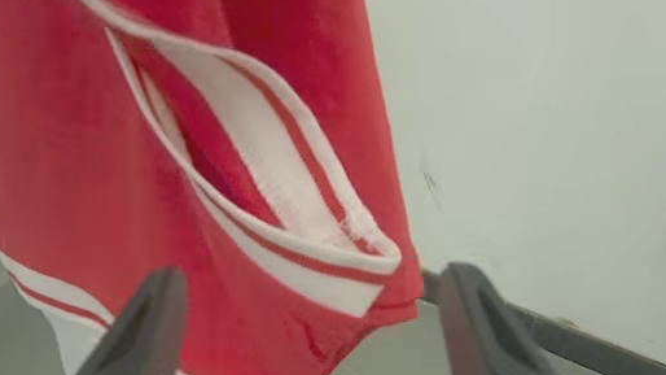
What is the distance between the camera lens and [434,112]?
765mm

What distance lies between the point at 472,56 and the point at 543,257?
0.775ft

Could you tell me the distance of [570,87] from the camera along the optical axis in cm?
67.4

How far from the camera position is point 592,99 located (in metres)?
0.668

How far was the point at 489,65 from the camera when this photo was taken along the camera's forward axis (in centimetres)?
71.3

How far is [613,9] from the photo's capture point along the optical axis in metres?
0.632

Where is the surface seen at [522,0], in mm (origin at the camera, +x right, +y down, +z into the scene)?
(180, -173, 674)

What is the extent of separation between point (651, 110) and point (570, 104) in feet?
0.238

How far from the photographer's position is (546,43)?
2.211ft

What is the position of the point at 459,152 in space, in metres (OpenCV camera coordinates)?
(0.143, -0.037, 0.766)

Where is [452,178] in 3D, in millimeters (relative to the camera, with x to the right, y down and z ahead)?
(140, -8, 782)

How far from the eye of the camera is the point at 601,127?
2.203 ft

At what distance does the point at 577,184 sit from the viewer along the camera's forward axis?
0.703 meters

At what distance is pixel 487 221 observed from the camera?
0.776 meters

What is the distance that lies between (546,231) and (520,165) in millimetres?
81
